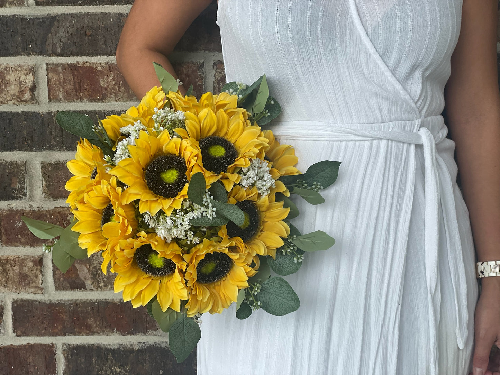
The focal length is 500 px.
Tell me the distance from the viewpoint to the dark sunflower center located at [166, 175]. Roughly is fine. 62 centimeters.
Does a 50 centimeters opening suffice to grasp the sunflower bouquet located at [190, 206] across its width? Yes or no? Yes.
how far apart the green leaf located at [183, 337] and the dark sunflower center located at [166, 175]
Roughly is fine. 22 centimeters.
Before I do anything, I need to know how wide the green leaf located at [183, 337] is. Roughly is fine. 4 centimeters.
